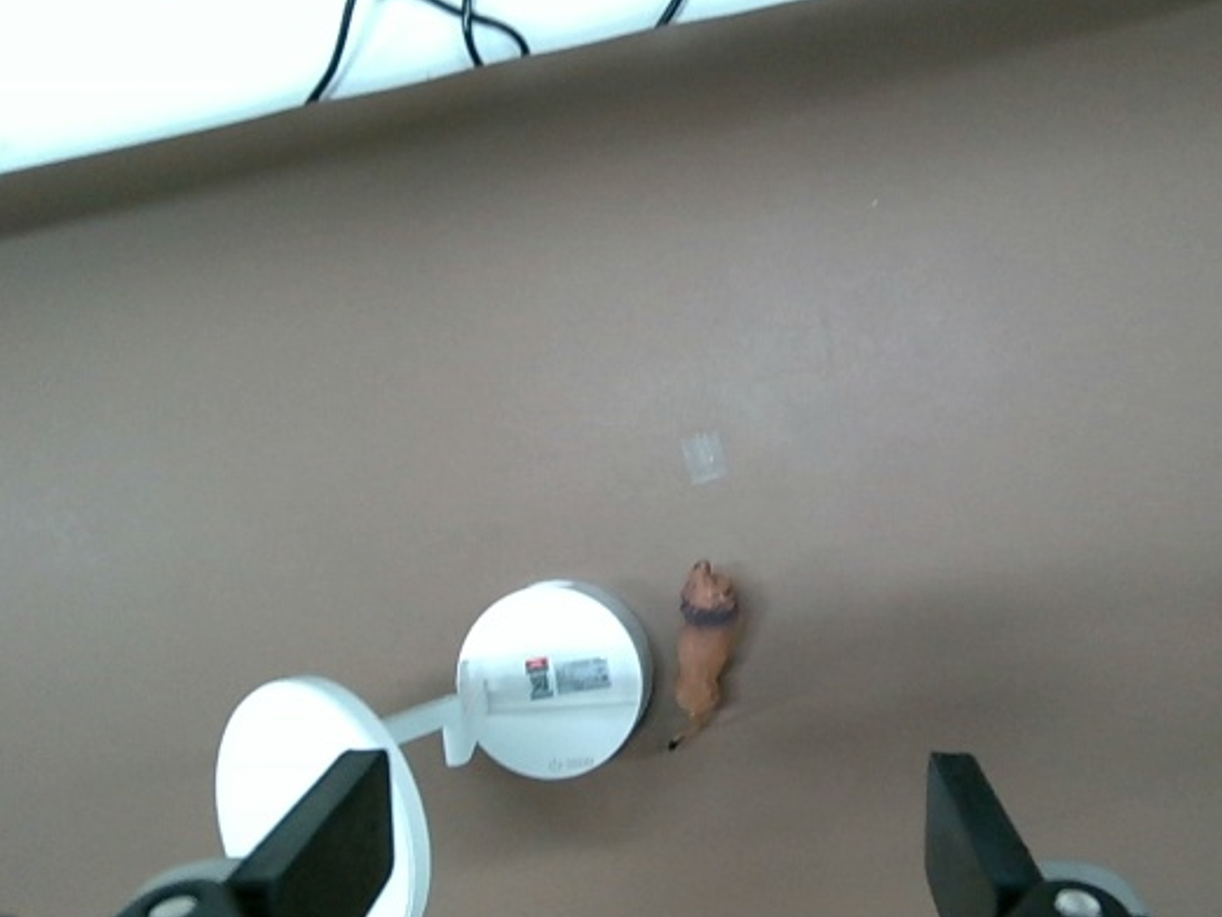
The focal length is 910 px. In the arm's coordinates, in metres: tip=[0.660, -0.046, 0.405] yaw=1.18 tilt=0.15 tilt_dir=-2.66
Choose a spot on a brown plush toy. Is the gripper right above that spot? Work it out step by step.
Brown plush toy: at (709, 606)
Where the gripper would land: (783, 533)
Offset right in the image ≈ -0.038 m
Offset up in the image ≈ -0.032 m
Image right, in the arm's axes = (cos(yaw), sin(yaw)) = (cos(1.18), sin(1.18)) = (0.381, 0.925)
Image up, in the arm's axes = (-sin(yaw), cos(yaw)) = (-0.925, 0.381)
Move = offset right × image right + offset up × image up = -0.038 × (0.381, 0.925) + (-0.032) × (-0.925, 0.381) = (0.015, -0.047) m
Target = tip + move = (0.660, -0.046) + (0.015, -0.047) = (0.675, -0.093) m
Distance to move = √(0.015² + (-0.047)²) = 0.049 m
Lined up (within 0.02 m)? 0.049 ≥ 0.02, so no
